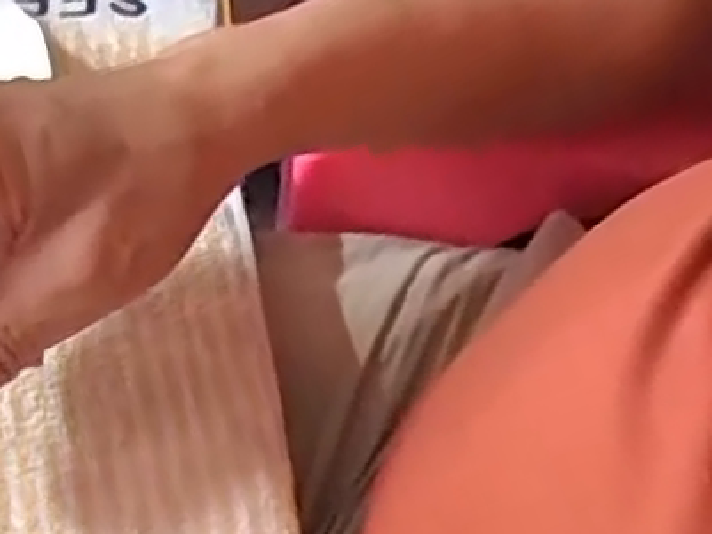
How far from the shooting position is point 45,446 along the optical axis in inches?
14.15

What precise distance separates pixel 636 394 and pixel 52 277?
0.500 feet

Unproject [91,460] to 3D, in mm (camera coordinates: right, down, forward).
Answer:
(-85, 62, 357)

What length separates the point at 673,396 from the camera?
279mm

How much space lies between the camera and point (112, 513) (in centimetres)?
34.8

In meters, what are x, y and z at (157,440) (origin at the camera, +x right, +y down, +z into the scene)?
(-0.065, 0.056, 0.362)

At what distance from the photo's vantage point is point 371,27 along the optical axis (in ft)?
1.200

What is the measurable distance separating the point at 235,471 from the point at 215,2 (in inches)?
8.82

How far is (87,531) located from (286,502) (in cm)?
6.3

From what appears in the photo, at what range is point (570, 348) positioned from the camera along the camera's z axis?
30.6 centimetres

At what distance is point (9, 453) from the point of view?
0.357m

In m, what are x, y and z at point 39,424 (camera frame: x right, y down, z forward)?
(-0.103, 0.052, 0.363)

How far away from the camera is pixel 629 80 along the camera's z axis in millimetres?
445

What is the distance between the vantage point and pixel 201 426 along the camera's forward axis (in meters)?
0.366

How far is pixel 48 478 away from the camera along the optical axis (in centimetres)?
35.4
